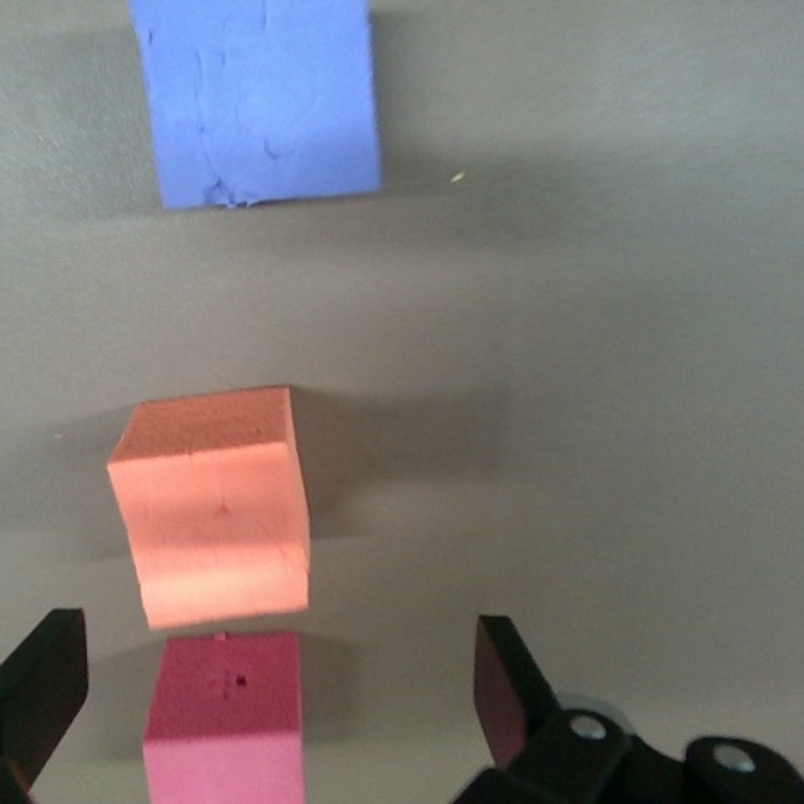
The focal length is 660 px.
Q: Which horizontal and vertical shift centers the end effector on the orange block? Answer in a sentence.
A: You'd go 3cm to the left and 3cm up.
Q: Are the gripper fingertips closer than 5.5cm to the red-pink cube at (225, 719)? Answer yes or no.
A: no
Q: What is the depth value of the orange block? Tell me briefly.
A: 22cm from the camera.
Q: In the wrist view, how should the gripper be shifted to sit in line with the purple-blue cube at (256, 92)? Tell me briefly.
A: 1cm to the left and 14cm up, then it's aligned.
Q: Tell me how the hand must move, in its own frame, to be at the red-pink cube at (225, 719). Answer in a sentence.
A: The fingertips will meet the red-pink cube at (225, 719) after a gripper-frame move of 3cm to the left, 7cm down and 9cm forward.
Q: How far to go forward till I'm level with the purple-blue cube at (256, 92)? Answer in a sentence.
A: That'd be 2cm.
